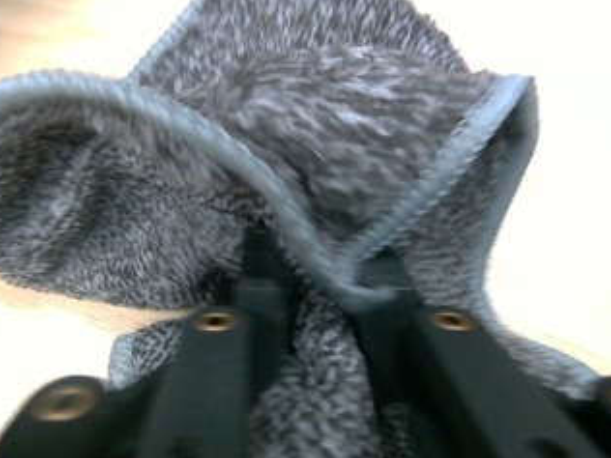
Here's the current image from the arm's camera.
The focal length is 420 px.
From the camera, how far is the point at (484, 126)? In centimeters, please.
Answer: 8.9
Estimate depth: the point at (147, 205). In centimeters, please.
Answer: 9.6
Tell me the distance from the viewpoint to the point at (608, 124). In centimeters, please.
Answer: 14.3
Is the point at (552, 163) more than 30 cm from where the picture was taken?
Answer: no
